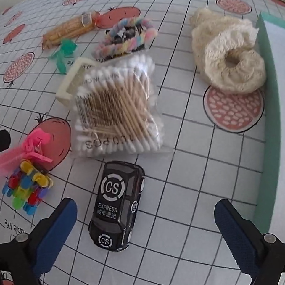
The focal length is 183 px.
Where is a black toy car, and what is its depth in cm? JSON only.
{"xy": [117, 206], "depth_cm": 14.6}
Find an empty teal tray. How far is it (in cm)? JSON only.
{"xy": [268, 116], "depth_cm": 16.4}
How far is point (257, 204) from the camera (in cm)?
14.5
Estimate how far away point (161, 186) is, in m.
0.17
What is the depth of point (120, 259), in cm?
15.0
